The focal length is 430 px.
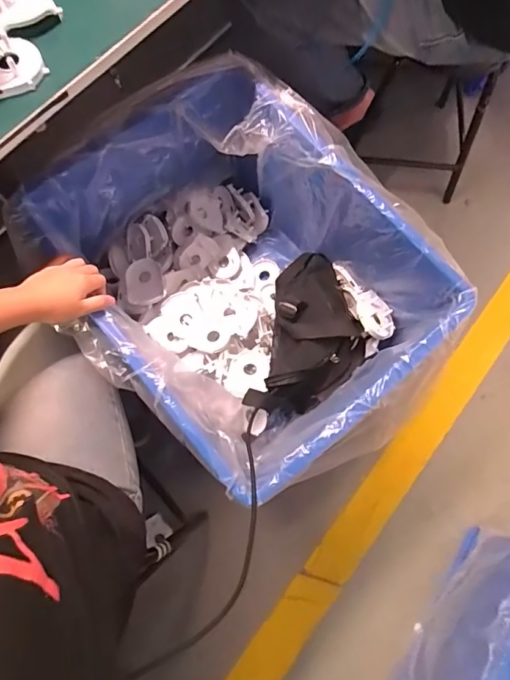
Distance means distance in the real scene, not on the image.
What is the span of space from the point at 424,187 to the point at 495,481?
78.2cm

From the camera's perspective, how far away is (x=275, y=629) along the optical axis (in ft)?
3.15

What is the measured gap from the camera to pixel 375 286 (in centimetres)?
72.0

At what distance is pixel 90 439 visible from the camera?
0.52m

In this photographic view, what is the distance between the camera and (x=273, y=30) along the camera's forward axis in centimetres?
76.0

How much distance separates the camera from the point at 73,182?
1.994 ft

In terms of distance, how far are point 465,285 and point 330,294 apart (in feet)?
0.69

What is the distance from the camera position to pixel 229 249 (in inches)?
32.85

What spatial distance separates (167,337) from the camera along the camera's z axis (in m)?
0.76

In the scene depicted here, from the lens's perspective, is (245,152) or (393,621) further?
(393,621)

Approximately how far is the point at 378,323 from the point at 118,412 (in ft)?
1.40

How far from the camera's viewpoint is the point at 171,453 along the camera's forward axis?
3.164 ft

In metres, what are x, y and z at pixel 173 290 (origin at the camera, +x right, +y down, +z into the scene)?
(-0.148, -0.089, 0.762)

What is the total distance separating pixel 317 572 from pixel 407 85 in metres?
1.11

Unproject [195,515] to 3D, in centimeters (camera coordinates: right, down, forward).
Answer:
(-14.0, 40.8, 100.7)

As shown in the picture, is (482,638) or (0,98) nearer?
(0,98)

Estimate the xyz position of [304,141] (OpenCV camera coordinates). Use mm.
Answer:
(71, -288, 608)

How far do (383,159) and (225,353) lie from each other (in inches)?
28.58

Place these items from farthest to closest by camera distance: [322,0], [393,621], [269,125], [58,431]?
[393,621] → [322,0] → [269,125] → [58,431]

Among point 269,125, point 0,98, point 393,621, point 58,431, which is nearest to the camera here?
point 0,98

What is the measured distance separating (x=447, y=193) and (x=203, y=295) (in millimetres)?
796

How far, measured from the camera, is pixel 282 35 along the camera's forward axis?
2.544 ft

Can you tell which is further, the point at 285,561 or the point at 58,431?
the point at 285,561
